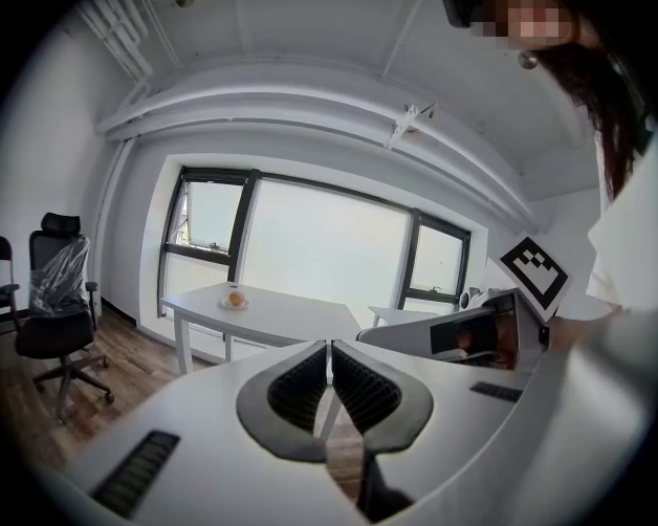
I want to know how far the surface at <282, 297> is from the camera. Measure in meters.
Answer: Depth: 1.01 meters.
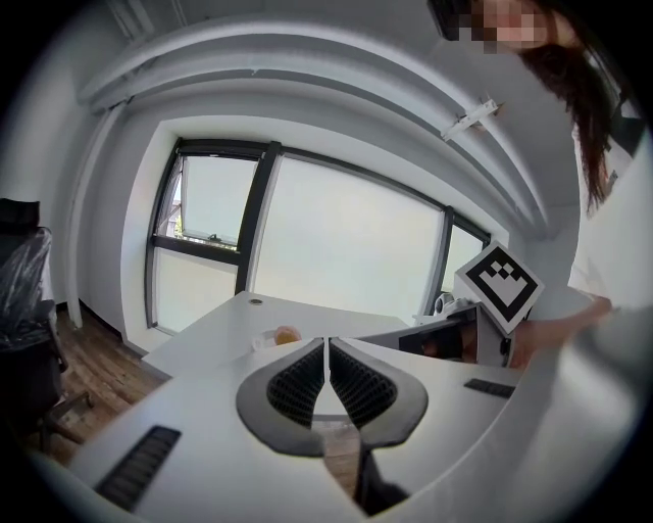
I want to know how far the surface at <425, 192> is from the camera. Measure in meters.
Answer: Depth: 1.19 meters.
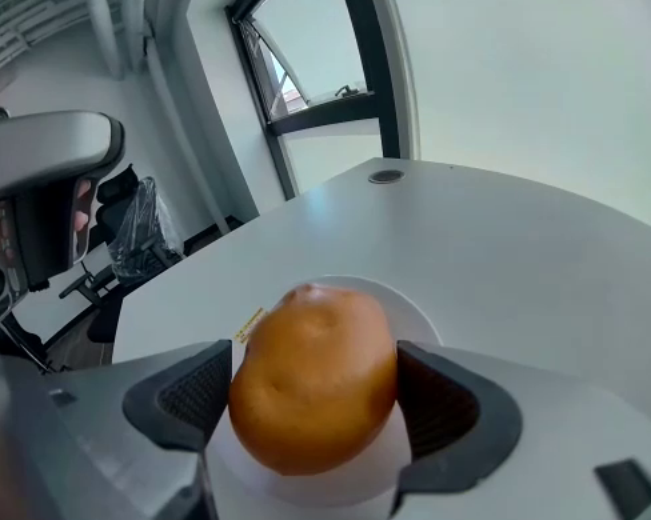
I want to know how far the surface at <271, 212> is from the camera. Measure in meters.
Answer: Depth: 0.35 meters.
